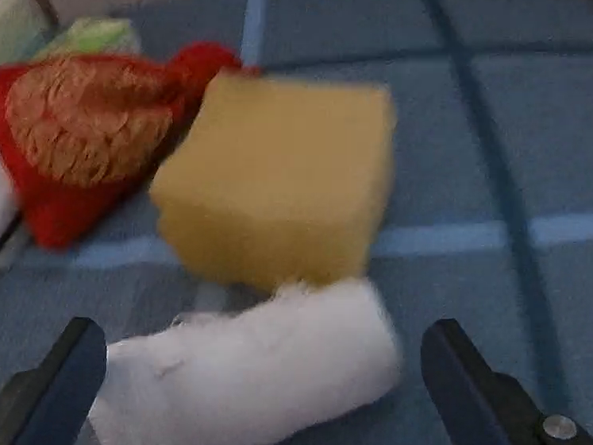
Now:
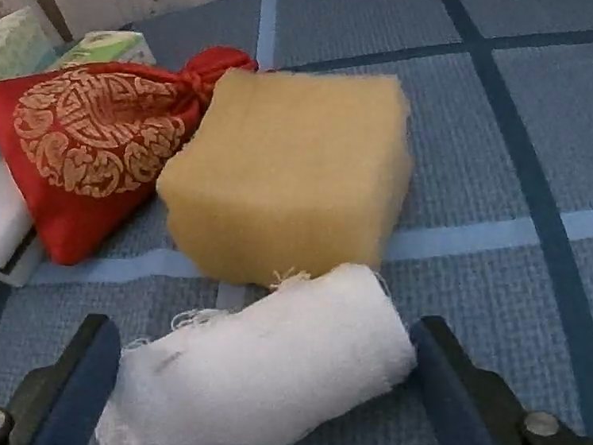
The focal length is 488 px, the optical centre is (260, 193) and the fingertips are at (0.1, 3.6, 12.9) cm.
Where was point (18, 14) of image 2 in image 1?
out of view
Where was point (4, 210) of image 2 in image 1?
out of view
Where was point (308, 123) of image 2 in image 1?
[299, 132]
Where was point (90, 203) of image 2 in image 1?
[78, 192]
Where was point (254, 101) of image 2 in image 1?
[247, 108]
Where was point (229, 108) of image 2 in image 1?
[222, 114]
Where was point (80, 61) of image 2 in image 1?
[69, 49]
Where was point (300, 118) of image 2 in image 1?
[291, 127]
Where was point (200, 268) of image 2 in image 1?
[184, 258]
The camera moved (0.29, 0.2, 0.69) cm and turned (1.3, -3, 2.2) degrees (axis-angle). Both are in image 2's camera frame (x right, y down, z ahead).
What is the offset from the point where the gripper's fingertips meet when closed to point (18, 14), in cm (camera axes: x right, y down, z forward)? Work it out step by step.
Same point in image 1: out of view, so can't triangulate
Depth ≈ 26.1 cm
Right of the camera ≈ -15.0 cm
Down from the camera ≈ -11.1 cm
From the fingertips = (right, down, depth) - fingertips = (-15.0, -11.1, 26.1) - (0.1, 3.6, 12.9) = (-15.1, -14.7, 13.2) cm
If I closed now, would that point be between the fingertips? no
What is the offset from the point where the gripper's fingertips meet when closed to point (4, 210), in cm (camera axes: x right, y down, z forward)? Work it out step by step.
Same point in image 1: out of view, so can't triangulate
Depth ≈ 17.3 cm
Right of the camera ≈ -10.1 cm
Down from the camera ≈ 0.7 cm
From the fingertips = (right, down, depth) - fingertips = (-10.1, 0.7, 17.3) - (0.1, 3.6, 12.9) = (-10.2, -2.9, 4.4) cm
If I closed now, would that point be between the fingertips? no
